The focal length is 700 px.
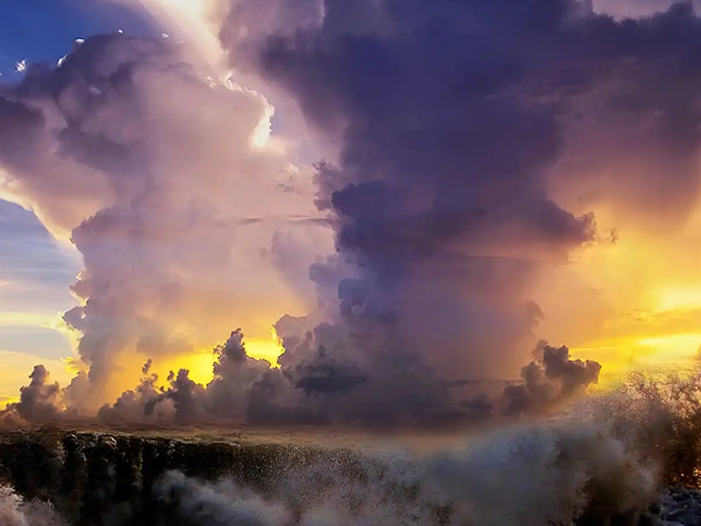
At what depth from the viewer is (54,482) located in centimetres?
1205

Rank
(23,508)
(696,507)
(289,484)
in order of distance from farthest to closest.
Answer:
1. (696,507)
2. (289,484)
3. (23,508)

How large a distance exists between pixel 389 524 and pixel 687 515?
743 cm

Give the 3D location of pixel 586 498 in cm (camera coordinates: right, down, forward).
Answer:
(492, 492, 1411)

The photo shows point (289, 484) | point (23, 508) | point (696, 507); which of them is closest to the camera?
point (23, 508)

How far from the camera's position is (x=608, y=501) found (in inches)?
571

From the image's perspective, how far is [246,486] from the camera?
1272 centimetres

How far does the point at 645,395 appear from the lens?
1903 centimetres

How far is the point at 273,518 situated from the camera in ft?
38.6

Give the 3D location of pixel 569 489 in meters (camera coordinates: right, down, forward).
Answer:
(4.46, 4.63, 13.86)

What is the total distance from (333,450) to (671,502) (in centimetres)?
800

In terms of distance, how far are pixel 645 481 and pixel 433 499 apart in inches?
229

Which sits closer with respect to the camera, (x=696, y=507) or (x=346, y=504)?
(x=346, y=504)

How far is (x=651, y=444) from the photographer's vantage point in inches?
675

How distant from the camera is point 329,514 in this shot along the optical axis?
1206 cm

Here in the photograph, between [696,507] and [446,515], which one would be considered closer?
[446,515]

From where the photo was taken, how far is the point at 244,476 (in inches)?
513

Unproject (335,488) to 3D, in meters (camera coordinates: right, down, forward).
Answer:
(-0.28, 4.25, 13.01)

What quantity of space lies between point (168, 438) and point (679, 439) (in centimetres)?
1330

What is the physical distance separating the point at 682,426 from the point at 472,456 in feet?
27.3

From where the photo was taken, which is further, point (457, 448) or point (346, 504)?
point (457, 448)

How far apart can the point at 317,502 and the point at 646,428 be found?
9666 millimetres

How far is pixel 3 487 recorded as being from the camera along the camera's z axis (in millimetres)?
11064
